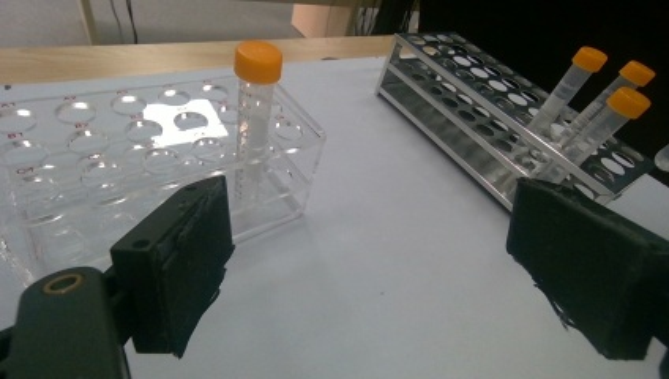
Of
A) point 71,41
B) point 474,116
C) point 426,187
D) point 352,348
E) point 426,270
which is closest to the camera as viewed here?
point 352,348

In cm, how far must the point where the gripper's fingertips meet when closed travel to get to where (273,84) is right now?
8.0

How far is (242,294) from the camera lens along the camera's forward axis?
20.0 cm

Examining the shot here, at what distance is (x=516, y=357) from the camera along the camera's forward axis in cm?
21.5

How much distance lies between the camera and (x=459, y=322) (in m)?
0.222

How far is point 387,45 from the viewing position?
58.0 centimetres

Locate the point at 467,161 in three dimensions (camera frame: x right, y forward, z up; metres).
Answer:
(0.127, 0.326, 0.027)

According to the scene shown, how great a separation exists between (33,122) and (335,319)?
7.21 inches

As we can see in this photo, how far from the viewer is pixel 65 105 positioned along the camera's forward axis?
0.172m

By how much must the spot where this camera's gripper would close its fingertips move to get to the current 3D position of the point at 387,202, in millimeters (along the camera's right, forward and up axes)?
(34, 173, -9)

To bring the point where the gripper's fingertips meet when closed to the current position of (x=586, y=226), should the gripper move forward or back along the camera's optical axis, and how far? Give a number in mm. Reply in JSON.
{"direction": "back", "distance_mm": 39}

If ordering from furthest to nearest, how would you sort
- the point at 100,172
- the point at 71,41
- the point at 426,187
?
the point at 71,41, the point at 426,187, the point at 100,172

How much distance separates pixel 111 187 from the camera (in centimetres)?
14.5

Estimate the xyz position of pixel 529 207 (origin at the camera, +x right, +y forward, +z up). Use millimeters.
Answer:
(50, 87, -5)

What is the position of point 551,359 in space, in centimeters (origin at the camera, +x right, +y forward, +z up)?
(14.1, 22.0, -11.0)

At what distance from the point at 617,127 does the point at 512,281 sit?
0.131m

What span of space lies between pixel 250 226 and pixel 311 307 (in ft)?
0.221

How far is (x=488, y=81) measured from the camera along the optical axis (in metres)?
0.324

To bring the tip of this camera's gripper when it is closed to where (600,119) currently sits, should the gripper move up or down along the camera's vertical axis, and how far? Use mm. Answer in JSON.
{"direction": "up", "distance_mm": 52}

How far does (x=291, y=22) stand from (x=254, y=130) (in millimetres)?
2329

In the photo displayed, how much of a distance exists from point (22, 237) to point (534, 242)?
7.68 inches

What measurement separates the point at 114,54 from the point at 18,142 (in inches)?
10.78

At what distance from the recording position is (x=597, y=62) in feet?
0.873

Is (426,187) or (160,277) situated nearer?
(160,277)

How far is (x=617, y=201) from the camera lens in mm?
380

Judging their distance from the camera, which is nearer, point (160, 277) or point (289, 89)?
point (160, 277)

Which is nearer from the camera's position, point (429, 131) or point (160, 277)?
point (160, 277)
